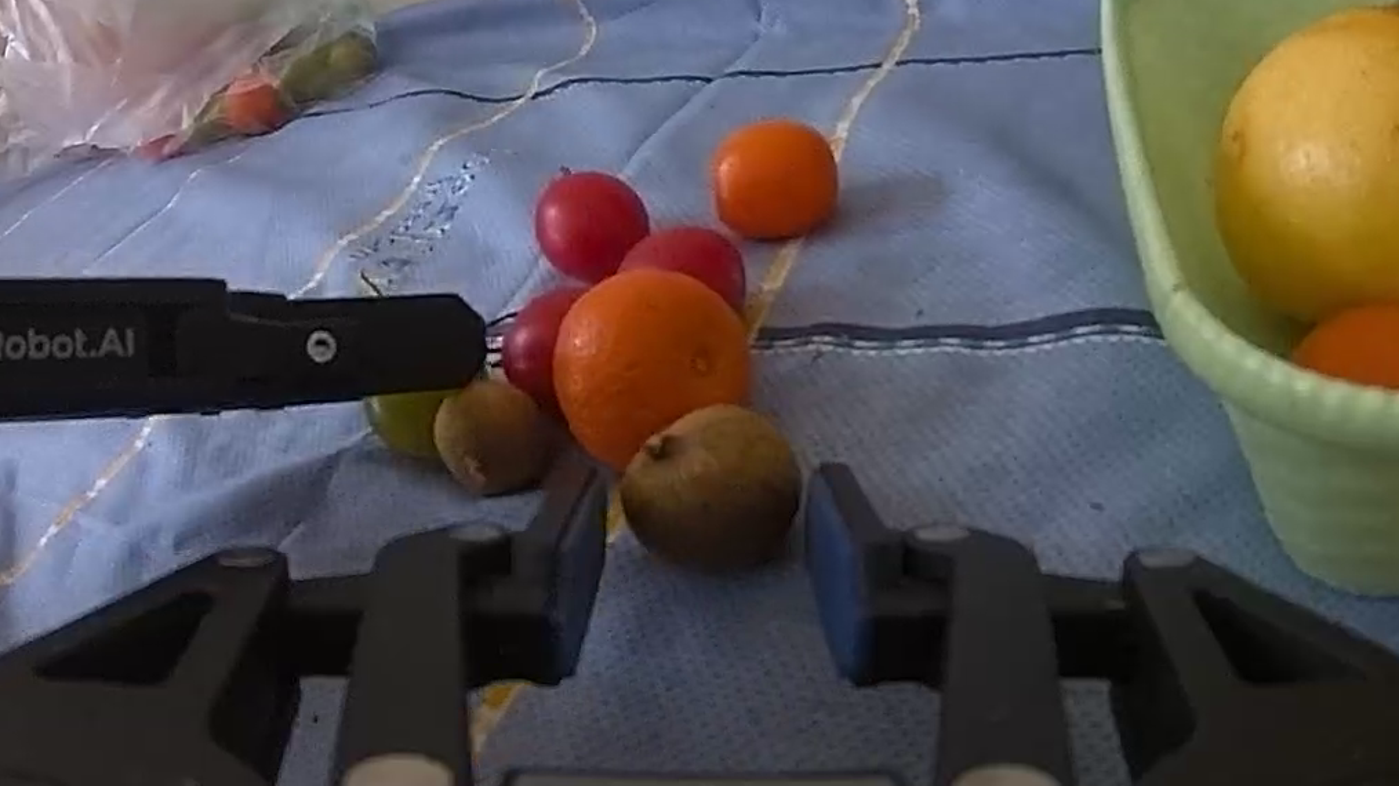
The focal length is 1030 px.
Which has less clearance from the photo's top edge, the small orange fruit at (773, 174) or the brown kiwi-like fruit at (711, 491)? the small orange fruit
In a depth image where larger numbers mean farther from the camera, which would have the larger value, the small orange fruit at (773, 174) or the brown kiwi-like fruit at (711, 491)? the small orange fruit
If you read the image row by row starting at the bottom edge, which of the brown kiwi-like fruit at (711, 491) or the red tomato at (588, 217) comes up first? the brown kiwi-like fruit
